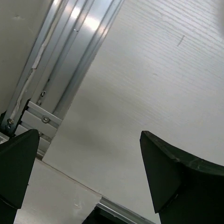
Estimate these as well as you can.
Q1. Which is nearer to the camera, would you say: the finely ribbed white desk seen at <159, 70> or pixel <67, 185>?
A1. The finely ribbed white desk seen at <159, 70>

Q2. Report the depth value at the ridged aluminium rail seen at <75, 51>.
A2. 24.7 centimetres

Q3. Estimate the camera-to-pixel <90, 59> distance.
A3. 24.1 centimetres

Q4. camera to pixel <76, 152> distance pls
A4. 28.0 centimetres

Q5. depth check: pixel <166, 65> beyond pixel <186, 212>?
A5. Yes

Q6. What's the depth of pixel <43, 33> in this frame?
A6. 25.6 centimetres

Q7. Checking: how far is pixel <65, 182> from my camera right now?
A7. 29.4 centimetres

